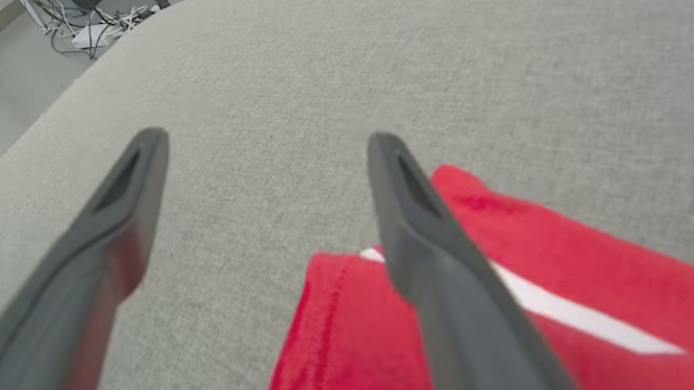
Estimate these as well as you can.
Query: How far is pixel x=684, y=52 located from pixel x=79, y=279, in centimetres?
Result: 23.2 cm
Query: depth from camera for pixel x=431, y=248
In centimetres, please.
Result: 8.1 cm
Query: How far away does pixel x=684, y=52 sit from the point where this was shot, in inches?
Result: 8.3 in
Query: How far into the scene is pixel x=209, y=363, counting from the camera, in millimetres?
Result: 209 mm
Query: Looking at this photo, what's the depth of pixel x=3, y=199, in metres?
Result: 0.376 m
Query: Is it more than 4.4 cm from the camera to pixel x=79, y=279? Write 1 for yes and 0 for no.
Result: 1
